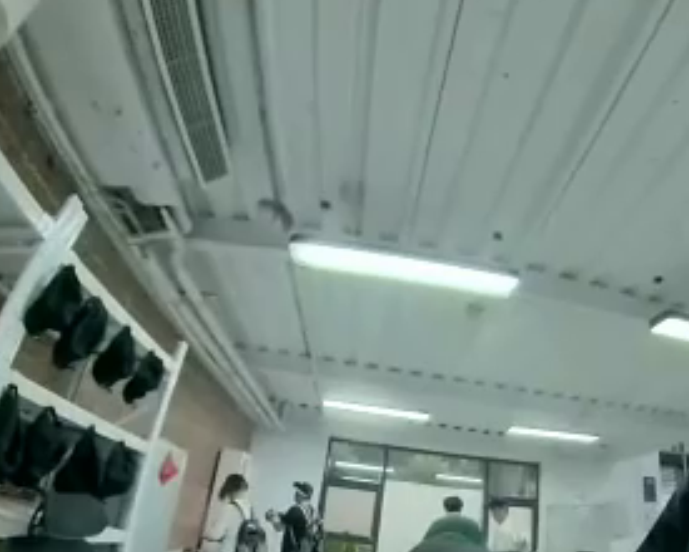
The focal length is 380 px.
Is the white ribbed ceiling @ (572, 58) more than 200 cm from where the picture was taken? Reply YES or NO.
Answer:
NO
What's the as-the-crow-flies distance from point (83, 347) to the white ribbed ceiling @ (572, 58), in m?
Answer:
roughly 2.143 m
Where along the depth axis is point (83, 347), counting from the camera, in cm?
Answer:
It's roughly 122.0 cm from the lens.
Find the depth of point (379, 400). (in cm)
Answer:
About 460.3 cm.
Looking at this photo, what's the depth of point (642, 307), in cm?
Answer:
Looks like 227.5 cm.
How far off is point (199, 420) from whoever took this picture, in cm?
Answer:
It's about 388.1 cm away.
